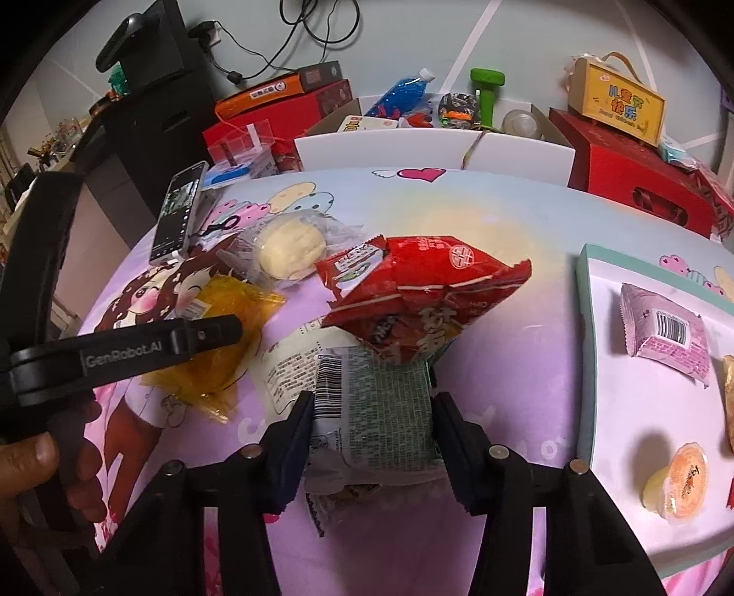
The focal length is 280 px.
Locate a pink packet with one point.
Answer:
(665, 330)

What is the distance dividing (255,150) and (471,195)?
1.490ft

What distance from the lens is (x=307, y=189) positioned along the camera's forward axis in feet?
1.021

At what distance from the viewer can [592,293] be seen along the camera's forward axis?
17.0cm

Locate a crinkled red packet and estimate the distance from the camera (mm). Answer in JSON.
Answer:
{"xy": [422, 294], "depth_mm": 85}

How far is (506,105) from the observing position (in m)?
0.423

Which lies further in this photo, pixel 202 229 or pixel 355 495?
pixel 202 229

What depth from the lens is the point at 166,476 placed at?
0.057 metres

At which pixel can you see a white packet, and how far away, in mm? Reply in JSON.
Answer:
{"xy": [294, 367], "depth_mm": 159}

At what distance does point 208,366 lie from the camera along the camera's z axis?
15.7 centimetres

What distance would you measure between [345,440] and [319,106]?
552 mm

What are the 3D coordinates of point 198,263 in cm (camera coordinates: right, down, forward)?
(-18.8, -6.5, 26.0)

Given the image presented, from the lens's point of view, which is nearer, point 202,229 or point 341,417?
point 341,417

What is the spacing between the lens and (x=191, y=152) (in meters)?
0.469

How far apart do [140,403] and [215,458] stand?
10.8 centimetres

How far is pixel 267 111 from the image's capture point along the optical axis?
0.415 metres

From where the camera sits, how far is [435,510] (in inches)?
4.64

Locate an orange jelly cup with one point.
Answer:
(679, 477)

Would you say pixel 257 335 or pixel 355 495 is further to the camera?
pixel 257 335

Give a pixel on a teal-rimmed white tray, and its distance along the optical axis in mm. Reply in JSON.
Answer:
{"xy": [589, 349], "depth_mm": 133}

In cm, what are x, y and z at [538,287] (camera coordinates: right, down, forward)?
(12.5, -2.7, 18.4)

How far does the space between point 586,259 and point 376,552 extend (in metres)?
0.229
